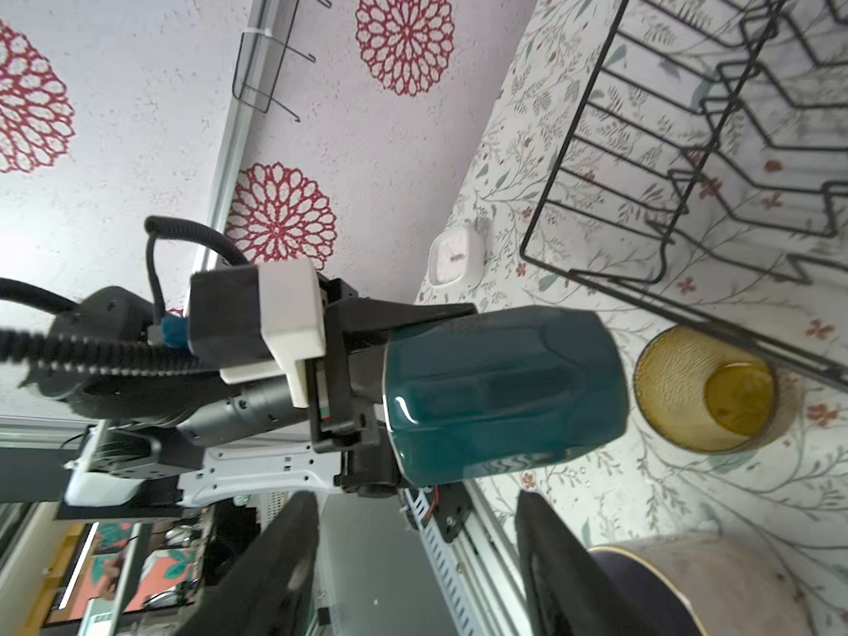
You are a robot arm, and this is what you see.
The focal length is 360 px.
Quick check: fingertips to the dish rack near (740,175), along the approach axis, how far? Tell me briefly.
Roughly 9.4 inches.
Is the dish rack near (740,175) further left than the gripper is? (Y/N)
N.
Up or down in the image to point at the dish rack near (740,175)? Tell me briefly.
In the picture, up.
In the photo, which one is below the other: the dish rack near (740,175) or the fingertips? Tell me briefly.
The fingertips appear below the dish rack near (740,175) in the photo.
